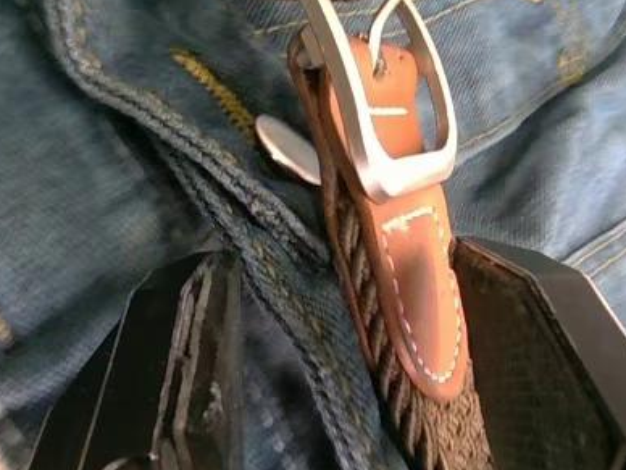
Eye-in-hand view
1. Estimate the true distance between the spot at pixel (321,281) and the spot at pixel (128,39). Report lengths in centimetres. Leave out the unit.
5.3
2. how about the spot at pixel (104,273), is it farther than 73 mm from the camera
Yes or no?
Yes
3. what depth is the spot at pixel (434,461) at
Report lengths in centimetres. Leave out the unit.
9.8
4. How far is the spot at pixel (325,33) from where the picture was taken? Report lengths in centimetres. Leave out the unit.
9.8
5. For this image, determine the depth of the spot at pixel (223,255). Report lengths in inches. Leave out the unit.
3.9
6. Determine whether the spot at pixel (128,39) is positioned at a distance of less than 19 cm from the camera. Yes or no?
Yes
